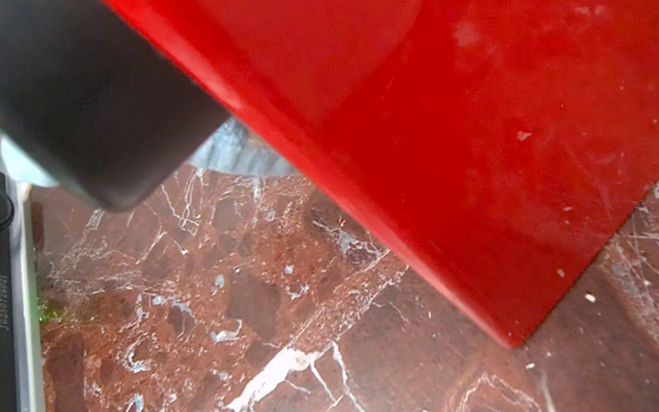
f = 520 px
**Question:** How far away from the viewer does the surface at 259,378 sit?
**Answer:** approximately 24.0 cm

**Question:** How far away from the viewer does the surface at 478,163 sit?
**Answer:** approximately 11.3 cm

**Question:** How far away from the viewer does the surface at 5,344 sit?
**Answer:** approximately 31.7 cm

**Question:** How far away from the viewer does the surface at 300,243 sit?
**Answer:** approximately 25.4 cm

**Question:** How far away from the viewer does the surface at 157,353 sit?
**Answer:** approximately 27.3 cm

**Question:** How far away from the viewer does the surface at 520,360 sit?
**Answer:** approximately 18.7 cm

